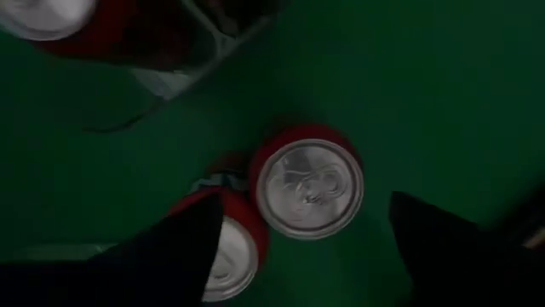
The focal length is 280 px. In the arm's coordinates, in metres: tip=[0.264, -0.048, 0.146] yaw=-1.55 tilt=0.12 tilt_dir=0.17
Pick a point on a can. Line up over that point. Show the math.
Can: pixel (305, 174)
Going straight down, the gripper lands at: (295, 175)
Error right in the image ≈ 0.005 m
Error up in the image ≈ 0.000 m
Image right, in the arm's axes = (cos(yaw), sin(yaw)) = (cos(-1.55), sin(-1.55)) = (0.021, -1.000)
Image up, in the arm's axes = (-sin(yaw), cos(yaw)) = (1.000, 0.021)
Move = error right * image right + error up * image up = 0.005 * (0.021, -1.000) + 0.000 * (1.000, 0.021) = (0.000, -0.005) m
Goal = tip + move = (0.264, -0.048) + (0.000, -0.005) = (0.264, -0.053) m
Distance to move = sqrt(0.000^2 + (-0.005)^2) = 0.005 m
Already lined up (within 0.02 m)? 0.005 < 0.02, so yes
